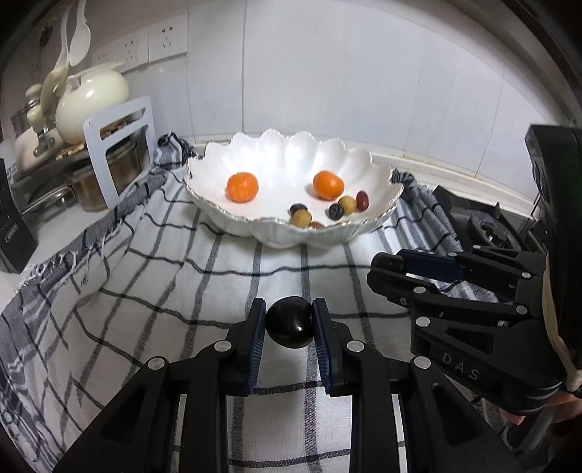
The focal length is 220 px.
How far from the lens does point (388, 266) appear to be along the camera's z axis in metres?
0.152

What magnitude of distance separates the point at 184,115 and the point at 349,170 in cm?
33.9

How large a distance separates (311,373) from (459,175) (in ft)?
1.827

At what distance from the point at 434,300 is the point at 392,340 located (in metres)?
0.103

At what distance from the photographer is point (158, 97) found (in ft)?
1.047

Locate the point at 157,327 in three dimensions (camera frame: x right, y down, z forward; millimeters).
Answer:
(-120, 74, 171)

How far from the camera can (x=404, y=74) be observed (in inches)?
11.36

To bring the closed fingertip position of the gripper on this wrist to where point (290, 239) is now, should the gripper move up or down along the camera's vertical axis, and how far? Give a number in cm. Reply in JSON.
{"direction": "up", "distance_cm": 4.1}

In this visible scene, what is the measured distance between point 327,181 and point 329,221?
0.058 meters

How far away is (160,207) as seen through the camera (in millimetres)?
299

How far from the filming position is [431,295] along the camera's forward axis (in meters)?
0.100

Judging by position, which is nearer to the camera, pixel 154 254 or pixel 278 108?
pixel 154 254

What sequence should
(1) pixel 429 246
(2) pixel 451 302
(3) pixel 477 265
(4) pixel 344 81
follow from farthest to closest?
(4) pixel 344 81 > (1) pixel 429 246 > (3) pixel 477 265 > (2) pixel 451 302

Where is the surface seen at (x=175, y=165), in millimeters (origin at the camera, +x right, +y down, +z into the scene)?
(-212, -153, 360)

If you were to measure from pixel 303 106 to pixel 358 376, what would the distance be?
42.4 cm

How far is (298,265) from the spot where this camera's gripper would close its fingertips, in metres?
0.110

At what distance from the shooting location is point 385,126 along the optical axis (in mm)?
373

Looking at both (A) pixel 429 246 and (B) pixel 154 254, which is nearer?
(B) pixel 154 254

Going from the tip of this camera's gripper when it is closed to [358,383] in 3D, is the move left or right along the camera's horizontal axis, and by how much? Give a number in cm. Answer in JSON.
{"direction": "right", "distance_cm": 2.3}

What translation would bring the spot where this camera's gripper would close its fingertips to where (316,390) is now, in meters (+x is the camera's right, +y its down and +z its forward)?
(0.022, 0.076, 0.015)

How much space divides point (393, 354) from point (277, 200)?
9.60 inches

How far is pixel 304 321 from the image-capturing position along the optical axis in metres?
0.113

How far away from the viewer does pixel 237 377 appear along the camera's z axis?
0.064 metres

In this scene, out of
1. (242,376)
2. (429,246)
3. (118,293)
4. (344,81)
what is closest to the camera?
(242,376)

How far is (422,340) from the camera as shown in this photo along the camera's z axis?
3.06 inches

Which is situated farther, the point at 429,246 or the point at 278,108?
the point at 278,108

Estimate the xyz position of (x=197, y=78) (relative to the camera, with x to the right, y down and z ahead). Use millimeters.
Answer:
(-171, -317, 304)
